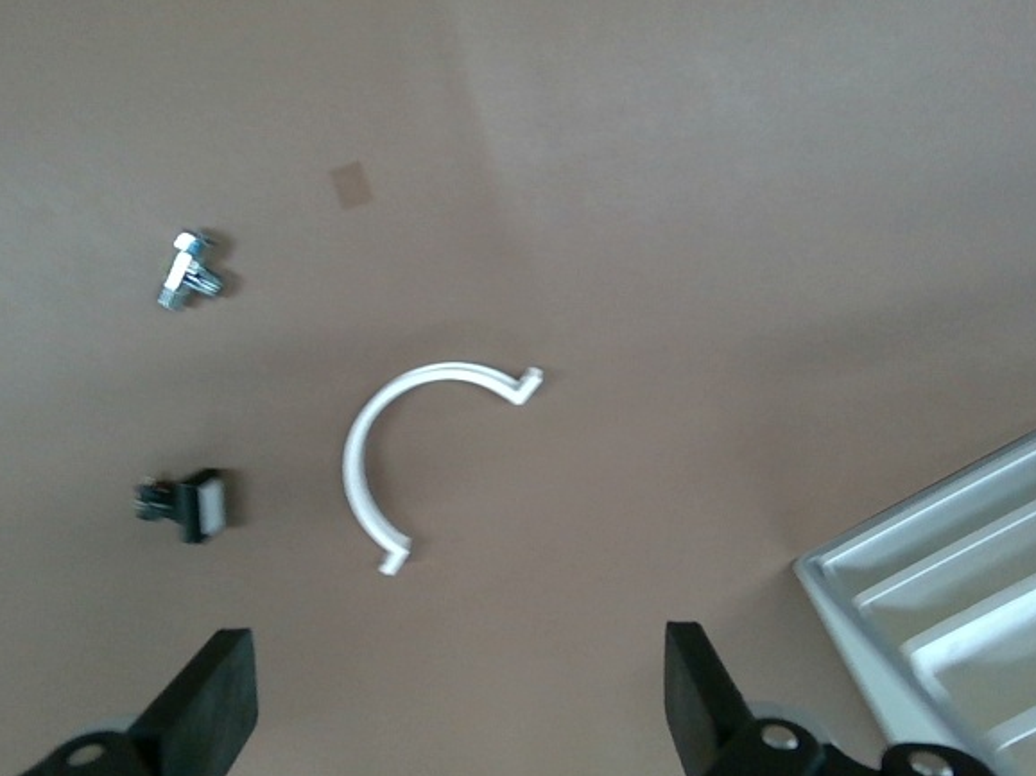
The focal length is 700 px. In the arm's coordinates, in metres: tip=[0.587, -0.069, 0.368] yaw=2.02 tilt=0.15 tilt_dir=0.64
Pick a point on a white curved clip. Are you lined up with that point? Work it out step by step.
White curved clip: pixel (355, 459)
Where the gripper would land: (478, 342)
Gap right in the image ≈ -0.096 m
Gap up in the image ≈ -0.085 m
Image right, in the arm's axes = (cos(yaw), sin(yaw)) = (cos(2.02), sin(2.02)) = (-0.434, 0.901)
Image up, in the arm's axes = (-sin(yaw), cos(yaw)) = (-0.901, -0.434)
Move = gap right · image right + gap up · image up = -0.096 · (-0.434, 0.901) + (-0.085) · (-0.901, -0.434) = (0.118, -0.050) m
Goal = tip + move = (0.587, -0.069) + (0.118, -0.050) = (0.705, -0.119) m
Length of the move = √(0.118² + (-0.050)²) = 0.128 m
Lined up (within 0.02 m)? 0.128 ≥ 0.02, so no
